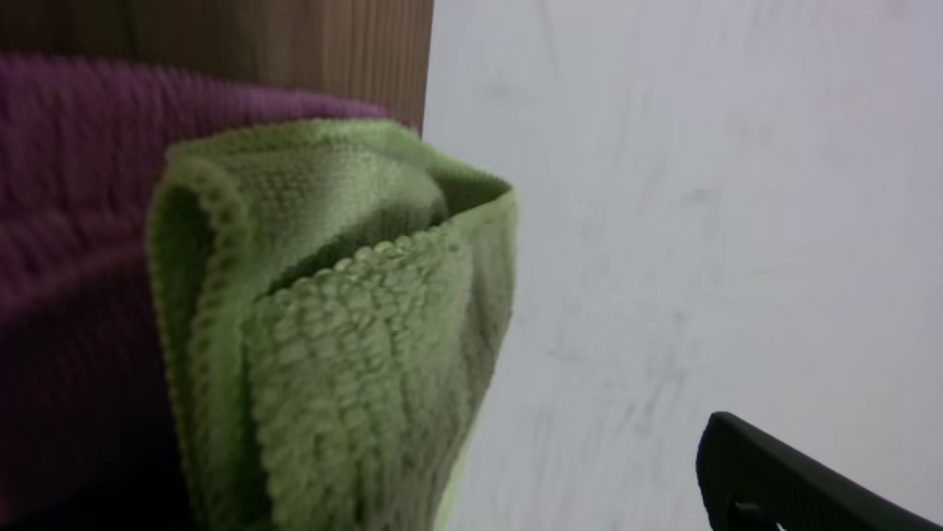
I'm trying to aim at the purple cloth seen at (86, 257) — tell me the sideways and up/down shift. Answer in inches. Move 2.8 in to the left and 1.4 in up to align with the purple cloth.
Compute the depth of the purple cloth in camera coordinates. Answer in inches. About 3.5 in.
